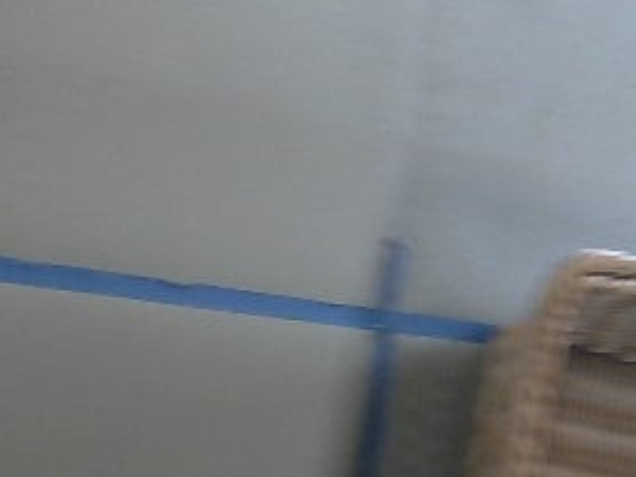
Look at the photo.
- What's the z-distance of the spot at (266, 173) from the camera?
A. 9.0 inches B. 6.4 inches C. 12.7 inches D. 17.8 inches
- D. 17.8 inches
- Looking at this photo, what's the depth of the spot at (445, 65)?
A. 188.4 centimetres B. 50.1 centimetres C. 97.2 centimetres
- B. 50.1 centimetres
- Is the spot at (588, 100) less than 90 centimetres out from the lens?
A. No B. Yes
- B. Yes
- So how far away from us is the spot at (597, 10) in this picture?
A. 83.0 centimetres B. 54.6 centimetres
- B. 54.6 centimetres
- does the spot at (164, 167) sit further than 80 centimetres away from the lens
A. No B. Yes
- A. No
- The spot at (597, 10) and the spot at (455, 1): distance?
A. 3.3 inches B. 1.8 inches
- A. 3.3 inches
